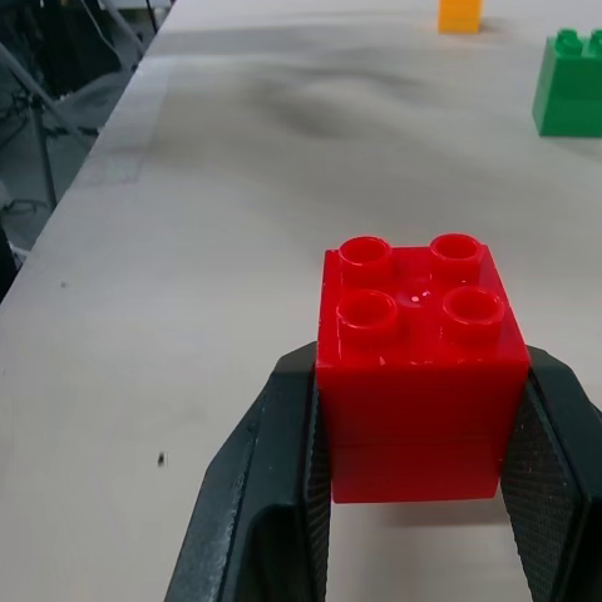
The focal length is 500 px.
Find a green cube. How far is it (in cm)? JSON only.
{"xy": [578, 80], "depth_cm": 22.0}
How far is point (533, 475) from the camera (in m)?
0.071
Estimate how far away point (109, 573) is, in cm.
9.9
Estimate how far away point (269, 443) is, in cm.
6.5
